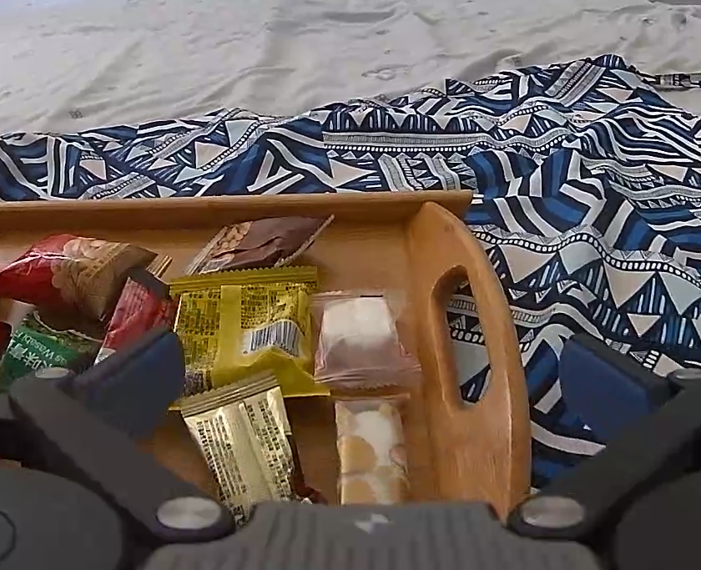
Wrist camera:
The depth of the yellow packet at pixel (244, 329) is 0.279 m.
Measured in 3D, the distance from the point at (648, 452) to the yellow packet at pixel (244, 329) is 0.226 m.
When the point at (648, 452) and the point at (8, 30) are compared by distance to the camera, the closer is the point at (648, 452).
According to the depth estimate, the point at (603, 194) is 0.360 m from the camera.
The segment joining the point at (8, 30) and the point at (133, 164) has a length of 0.718 m.
